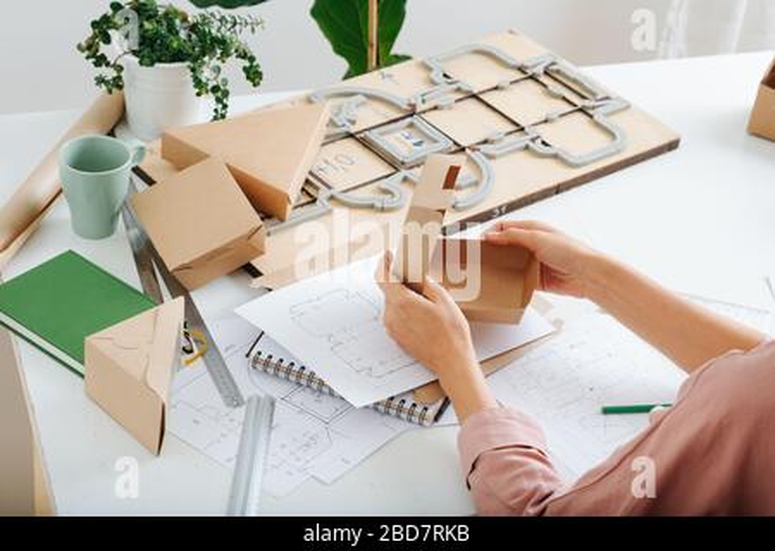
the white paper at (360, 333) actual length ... 29 centimetres
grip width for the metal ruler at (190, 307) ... 3 centimetres
